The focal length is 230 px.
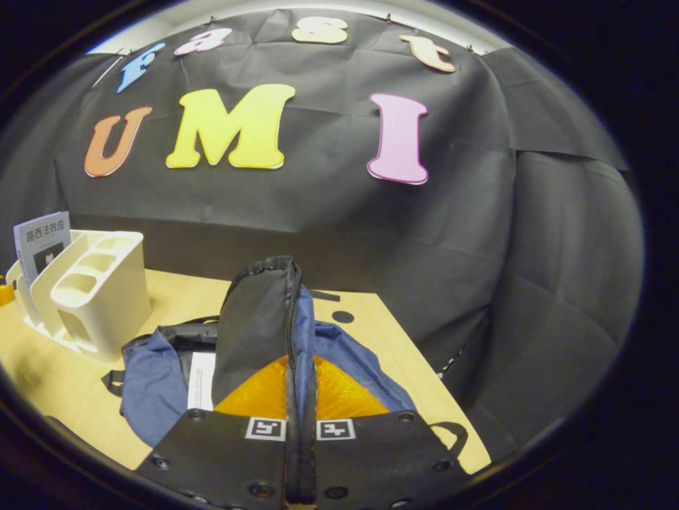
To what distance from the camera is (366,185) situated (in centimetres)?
57.0

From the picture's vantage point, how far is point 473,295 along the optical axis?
26.64 inches

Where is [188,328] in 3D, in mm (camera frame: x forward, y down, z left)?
(312, 136, 249)

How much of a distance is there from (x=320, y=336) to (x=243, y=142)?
22.26 inches

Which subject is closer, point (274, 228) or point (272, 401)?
point (272, 401)

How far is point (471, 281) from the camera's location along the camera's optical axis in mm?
661

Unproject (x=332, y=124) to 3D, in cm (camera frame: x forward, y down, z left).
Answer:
(52.4, -38.8, 0.2)

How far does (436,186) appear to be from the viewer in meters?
0.578

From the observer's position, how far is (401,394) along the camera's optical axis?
25.8 cm

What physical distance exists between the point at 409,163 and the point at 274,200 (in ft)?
1.209

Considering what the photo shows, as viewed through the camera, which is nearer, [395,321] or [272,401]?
[272,401]

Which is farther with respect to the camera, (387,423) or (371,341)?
(371,341)

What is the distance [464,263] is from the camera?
2.111ft

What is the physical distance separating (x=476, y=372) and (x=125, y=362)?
98.5 cm

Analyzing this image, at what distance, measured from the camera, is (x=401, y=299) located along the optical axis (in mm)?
682

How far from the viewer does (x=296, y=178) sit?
1.822 ft

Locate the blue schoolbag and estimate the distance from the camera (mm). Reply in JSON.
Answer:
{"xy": [155, 383], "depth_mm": 192}

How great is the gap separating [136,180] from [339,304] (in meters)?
0.761
